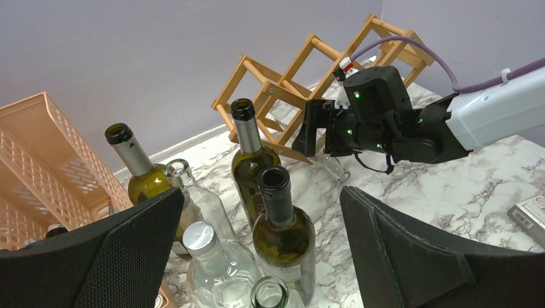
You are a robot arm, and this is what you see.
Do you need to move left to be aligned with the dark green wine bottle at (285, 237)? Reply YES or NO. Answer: NO
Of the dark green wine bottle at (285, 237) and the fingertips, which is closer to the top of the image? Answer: the fingertips
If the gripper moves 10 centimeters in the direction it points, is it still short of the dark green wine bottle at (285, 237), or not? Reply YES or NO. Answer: NO
